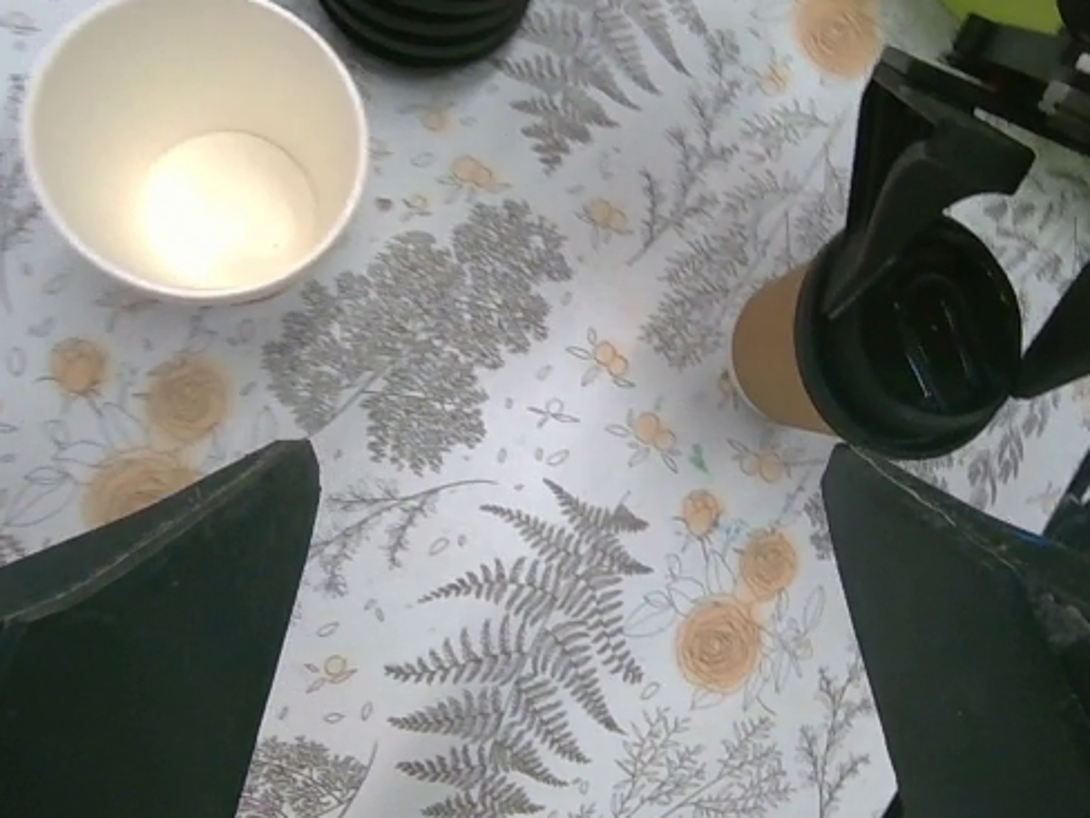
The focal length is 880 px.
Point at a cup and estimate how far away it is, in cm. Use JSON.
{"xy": [197, 126], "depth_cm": 30.8}
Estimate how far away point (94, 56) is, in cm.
23.9
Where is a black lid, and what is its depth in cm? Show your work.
Location: (912, 367)
Opposite edges: (798, 364), (1020, 321)
Span in pixels = sqrt((1020 - 798)**2 + (364 - 321)**2) = 226 px
Actual span ~ 8.1 cm
Depth = focal length * actual span / span in pixels = 880 * 8.1 / 226 = 31.5 cm
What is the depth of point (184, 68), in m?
0.268
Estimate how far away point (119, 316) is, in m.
0.322
